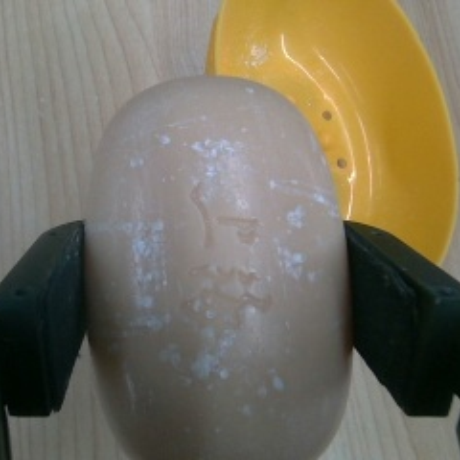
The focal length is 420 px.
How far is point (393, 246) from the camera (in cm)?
8.1
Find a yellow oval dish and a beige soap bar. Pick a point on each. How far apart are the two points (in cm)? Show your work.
Yellow oval dish: pixel (334, 52), depth ≈ 16.1 cm
Beige soap bar: pixel (217, 288), depth ≈ 6.8 cm
Gap in the image plane ≈ 9.5 cm
Depth gap = 16.1 − 6.8 = 9.3 cm
Total distance = √(gap in the image plane² + depth gap²) = √(9.5² + 9.3²) = 13.3 cm
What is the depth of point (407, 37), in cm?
14.5
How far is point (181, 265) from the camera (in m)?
0.07
